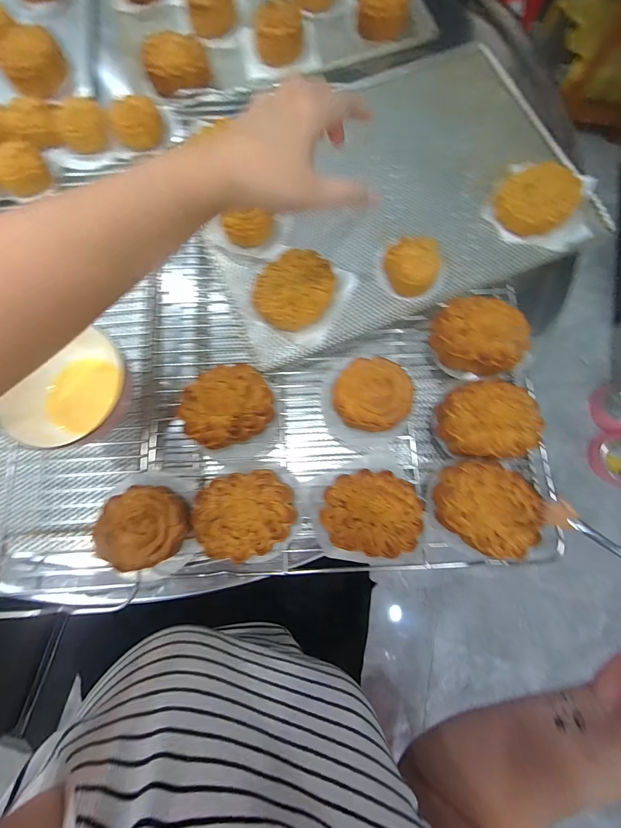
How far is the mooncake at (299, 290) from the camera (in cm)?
34.7
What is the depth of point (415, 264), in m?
0.343
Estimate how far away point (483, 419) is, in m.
0.295
